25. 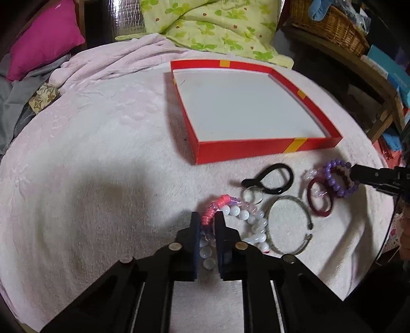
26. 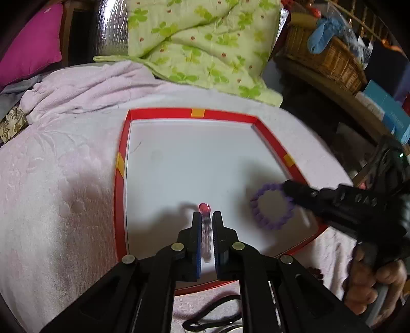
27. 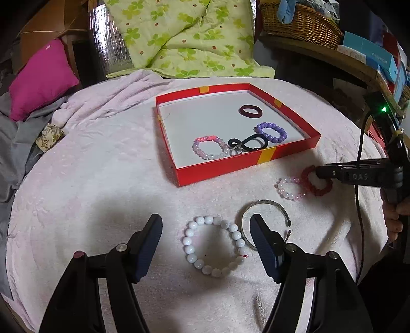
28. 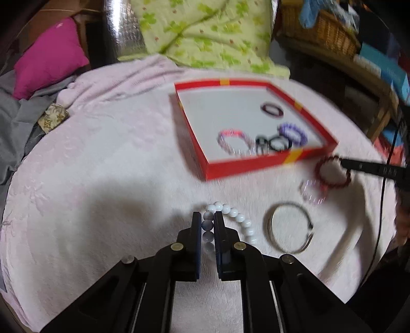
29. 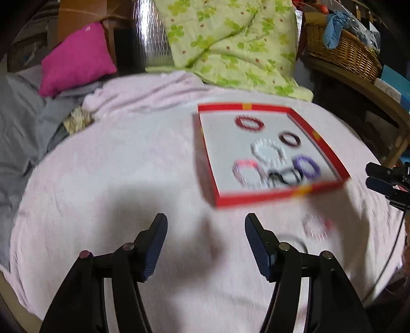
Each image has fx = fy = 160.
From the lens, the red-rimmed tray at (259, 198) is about 18.9 centimeters away.
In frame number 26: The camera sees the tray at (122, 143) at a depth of 17.8 centimeters.
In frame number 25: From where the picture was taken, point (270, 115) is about 22.1 centimeters away.
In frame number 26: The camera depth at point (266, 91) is 57.0 centimeters.
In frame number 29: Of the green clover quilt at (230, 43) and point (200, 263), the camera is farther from the green clover quilt at (230, 43).
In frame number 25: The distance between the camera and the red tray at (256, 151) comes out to 16.4 centimeters.
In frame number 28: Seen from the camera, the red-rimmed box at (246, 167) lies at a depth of 18.3 centimeters.
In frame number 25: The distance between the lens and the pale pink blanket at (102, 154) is 15.5 centimeters.
